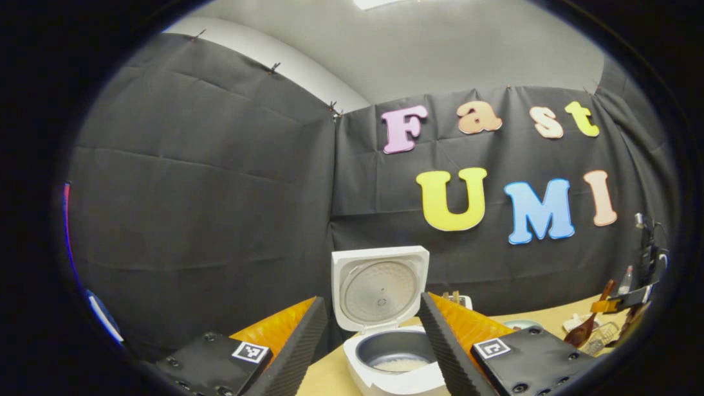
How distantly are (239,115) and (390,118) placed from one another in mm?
919

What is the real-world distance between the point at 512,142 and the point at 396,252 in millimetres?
934

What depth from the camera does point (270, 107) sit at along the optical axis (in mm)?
972

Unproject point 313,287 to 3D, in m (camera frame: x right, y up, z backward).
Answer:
(-0.224, -0.564, -1.042)

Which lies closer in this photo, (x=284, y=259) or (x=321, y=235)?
(x=284, y=259)

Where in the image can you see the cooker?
[399, 386]

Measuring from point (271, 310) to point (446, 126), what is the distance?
144.7cm

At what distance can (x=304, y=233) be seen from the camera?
1078 millimetres

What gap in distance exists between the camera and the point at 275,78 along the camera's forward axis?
3.245ft

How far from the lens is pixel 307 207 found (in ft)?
3.727

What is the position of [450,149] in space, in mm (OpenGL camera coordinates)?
(519, 303, -982)

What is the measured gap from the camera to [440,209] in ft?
3.026

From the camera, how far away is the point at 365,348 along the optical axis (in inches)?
15.58

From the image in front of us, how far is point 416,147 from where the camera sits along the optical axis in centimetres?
109.4

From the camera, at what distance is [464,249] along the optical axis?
821 millimetres

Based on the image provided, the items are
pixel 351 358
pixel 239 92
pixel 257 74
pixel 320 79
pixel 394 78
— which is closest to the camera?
pixel 351 358

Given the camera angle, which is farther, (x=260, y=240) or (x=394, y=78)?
(x=394, y=78)

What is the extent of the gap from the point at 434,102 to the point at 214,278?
5.184ft
